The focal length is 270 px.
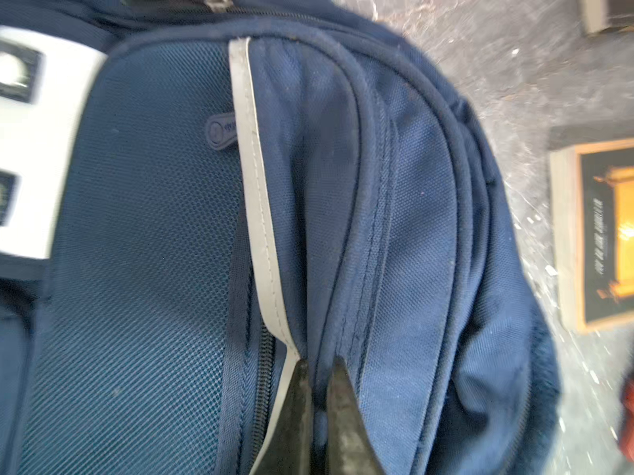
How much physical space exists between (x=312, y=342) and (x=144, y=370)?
88mm

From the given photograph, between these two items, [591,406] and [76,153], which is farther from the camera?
[591,406]

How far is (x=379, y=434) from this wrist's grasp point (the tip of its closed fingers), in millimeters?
50

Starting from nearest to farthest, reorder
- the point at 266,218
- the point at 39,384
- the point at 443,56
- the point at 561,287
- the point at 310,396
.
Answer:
the point at 310,396 → the point at 266,218 → the point at 39,384 → the point at 443,56 → the point at 561,287

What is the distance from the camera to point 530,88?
0.716 feet

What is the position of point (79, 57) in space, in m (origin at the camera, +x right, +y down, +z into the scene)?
(-0.122, -0.087, 0.135)

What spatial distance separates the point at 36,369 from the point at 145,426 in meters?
0.060

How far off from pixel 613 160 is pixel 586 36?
0.351 feet

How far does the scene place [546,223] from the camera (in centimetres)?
22.5

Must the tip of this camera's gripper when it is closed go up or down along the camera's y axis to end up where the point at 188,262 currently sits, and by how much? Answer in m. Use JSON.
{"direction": "up", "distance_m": 0.037}

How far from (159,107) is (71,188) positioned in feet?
0.190

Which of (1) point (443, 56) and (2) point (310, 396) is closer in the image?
(2) point (310, 396)

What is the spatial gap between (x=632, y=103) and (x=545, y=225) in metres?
0.139

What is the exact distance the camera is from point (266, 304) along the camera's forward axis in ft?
0.339

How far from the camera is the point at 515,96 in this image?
0.216 metres

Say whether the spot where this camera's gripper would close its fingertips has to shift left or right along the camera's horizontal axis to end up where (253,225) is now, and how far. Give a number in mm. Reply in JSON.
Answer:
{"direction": "left", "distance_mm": 26}

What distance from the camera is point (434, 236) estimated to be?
0.111 metres

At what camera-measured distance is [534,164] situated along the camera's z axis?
0.727 feet

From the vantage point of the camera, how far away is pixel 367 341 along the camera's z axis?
10.7 centimetres

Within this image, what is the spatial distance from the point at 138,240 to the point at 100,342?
0.046m

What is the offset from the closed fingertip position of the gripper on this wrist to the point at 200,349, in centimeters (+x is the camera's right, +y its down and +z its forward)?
(-5.4, 0.0, 2.8)

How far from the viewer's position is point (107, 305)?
0.127 meters

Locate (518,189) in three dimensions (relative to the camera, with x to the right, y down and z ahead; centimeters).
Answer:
(17.0, -3.8, 22.0)

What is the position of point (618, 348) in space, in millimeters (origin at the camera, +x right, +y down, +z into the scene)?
(275, 95, 242)

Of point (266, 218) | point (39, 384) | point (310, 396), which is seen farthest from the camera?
point (39, 384)

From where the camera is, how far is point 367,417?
4.54 inches

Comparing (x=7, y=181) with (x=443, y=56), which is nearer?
(x=7, y=181)
